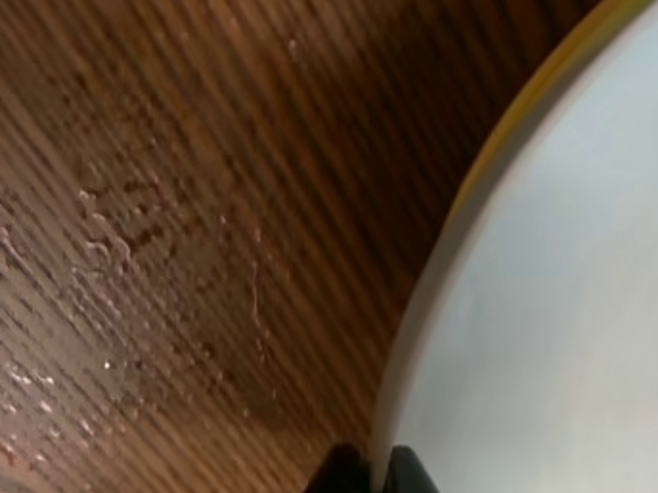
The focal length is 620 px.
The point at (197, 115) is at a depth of 11.7 cm.
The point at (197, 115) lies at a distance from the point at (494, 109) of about 5.7 cm.
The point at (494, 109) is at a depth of 12.2 cm.
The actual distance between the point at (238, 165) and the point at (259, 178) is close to 0.5 cm.
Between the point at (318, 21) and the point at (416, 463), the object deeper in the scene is the point at (318, 21).
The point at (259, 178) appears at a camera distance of 12.2 cm.
